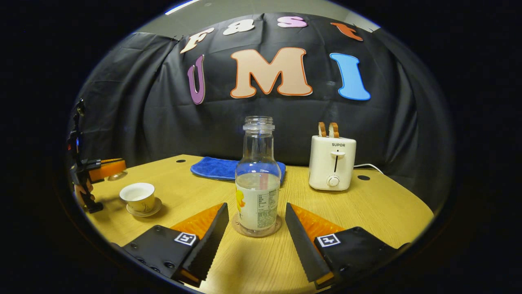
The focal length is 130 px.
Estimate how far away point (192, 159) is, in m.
0.652
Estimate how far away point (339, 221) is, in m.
0.177
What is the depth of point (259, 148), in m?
0.142
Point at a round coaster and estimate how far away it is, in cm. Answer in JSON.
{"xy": [236, 225], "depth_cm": 17.8}
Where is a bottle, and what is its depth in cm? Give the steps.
Location: (258, 170)
Endpoints: (235, 176), (280, 176)
Span in the image = 280 − 235 = 45 px
True span ≈ 5.0 cm
Depth = focal length × true span / span in the image = 130 × 5.0 / 45 = 14.4 cm
